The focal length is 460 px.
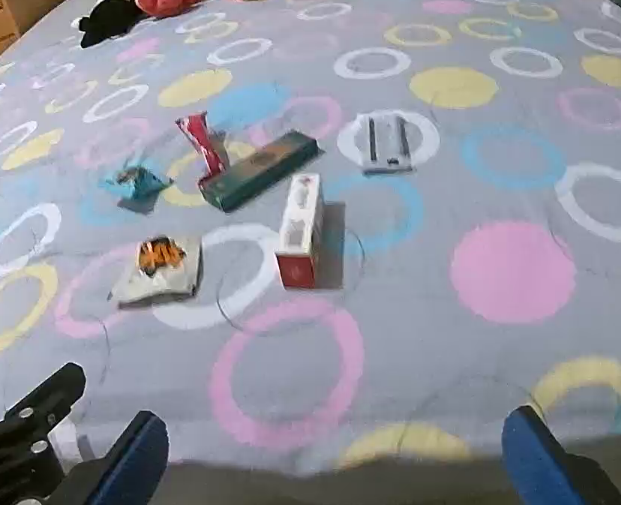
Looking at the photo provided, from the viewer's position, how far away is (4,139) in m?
0.668

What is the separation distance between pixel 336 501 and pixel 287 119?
39.5cm

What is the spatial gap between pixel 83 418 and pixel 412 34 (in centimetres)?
66.7

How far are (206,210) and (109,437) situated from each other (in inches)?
8.63

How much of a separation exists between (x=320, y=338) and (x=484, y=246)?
0.145 meters

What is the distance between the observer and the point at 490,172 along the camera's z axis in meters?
0.400

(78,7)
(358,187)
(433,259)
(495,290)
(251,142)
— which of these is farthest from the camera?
(78,7)

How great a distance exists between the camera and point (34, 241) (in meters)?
0.436

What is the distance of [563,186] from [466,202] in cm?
9.9

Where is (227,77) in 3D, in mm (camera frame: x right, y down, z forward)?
(-121, -252, 627)

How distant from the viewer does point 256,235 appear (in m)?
0.383

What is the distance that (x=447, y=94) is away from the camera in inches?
20.08

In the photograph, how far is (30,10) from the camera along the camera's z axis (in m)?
1.545

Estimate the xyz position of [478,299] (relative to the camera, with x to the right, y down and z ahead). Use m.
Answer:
(0.117, 0.031, 0.305)

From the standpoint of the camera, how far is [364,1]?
81.5cm

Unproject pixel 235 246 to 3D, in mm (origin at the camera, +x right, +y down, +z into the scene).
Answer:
(-61, -5, 378)

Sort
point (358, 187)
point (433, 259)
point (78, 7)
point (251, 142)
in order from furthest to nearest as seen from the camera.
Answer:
1. point (78, 7)
2. point (251, 142)
3. point (358, 187)
4. point (433, 259)

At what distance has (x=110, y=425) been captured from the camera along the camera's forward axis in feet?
0.931

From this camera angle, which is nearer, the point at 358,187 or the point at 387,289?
the point at 387,289

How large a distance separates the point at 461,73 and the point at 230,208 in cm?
35.2

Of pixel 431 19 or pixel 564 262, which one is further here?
pixel 431 19

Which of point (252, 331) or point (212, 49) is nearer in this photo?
point (252, 331)

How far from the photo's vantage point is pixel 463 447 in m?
0.252
